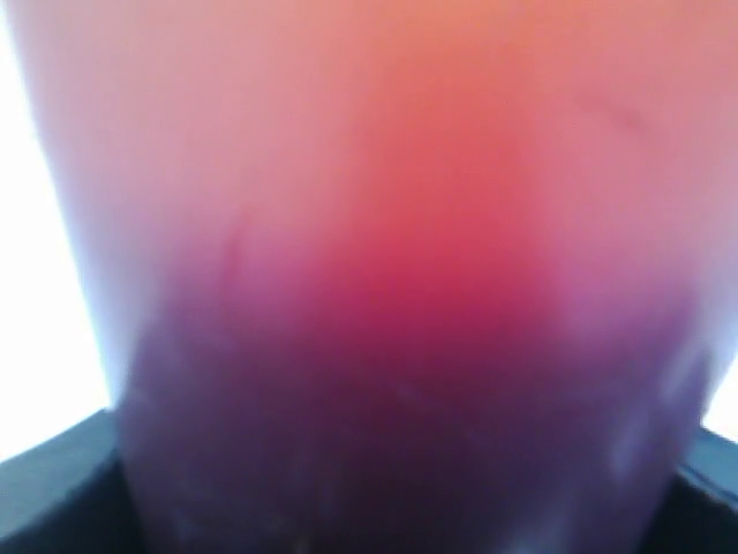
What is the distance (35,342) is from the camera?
0.552ft

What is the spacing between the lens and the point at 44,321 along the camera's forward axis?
0.577 ft

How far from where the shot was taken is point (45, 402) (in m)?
0.154

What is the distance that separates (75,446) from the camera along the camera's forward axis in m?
0.074
